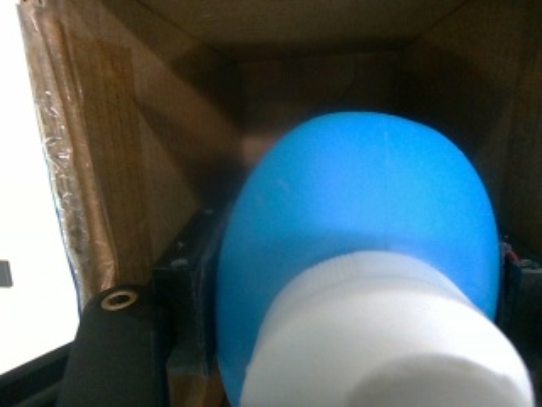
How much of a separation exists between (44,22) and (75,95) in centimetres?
1.2

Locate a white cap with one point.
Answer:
(385,334)

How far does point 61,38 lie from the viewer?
66 mm

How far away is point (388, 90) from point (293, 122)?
0.058m

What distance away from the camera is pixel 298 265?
0.071 meters

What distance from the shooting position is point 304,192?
7.2cm

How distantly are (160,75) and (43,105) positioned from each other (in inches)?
1.78

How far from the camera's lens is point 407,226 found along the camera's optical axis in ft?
0.229

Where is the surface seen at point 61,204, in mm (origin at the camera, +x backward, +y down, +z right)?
(-70, 0, -38)

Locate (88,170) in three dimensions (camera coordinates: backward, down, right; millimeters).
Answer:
(-72, -6, -34)

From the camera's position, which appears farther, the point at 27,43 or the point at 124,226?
the point at 124,226

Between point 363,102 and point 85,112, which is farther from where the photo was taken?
point 363,102

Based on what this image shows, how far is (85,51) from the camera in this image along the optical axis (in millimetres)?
72

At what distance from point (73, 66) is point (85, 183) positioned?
21mm

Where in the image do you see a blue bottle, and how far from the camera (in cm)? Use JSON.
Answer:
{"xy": [359, 229], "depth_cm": 7.0}

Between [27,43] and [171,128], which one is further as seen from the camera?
[171,128]

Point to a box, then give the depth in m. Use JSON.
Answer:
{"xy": [109, 153], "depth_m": 0.079}

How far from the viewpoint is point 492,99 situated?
0.319 feet

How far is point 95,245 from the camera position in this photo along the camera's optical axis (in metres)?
0.075

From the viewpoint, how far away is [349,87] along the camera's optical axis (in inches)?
8.31
